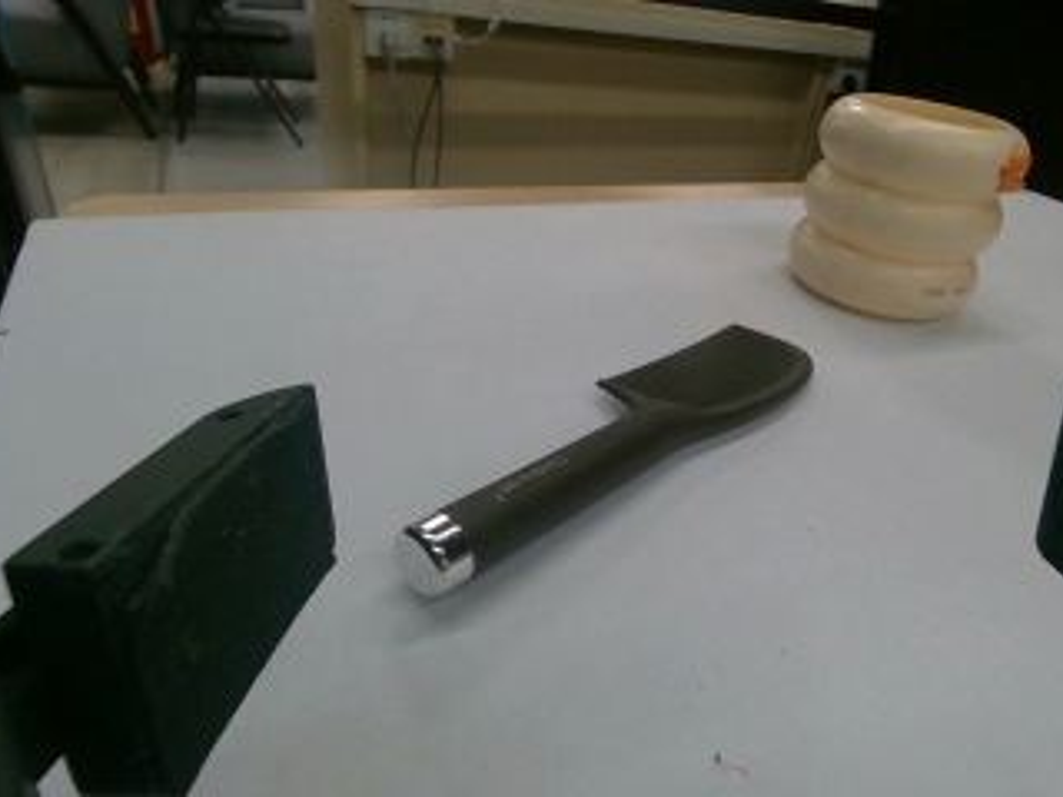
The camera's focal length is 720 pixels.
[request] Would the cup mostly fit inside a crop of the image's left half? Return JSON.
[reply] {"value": "no"}
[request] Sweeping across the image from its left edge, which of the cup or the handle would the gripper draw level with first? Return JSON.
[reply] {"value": "the handle"}
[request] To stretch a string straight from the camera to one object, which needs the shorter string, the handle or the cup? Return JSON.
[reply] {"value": "the handle"}
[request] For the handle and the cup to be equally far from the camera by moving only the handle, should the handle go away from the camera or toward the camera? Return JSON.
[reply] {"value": "away from the camera"}
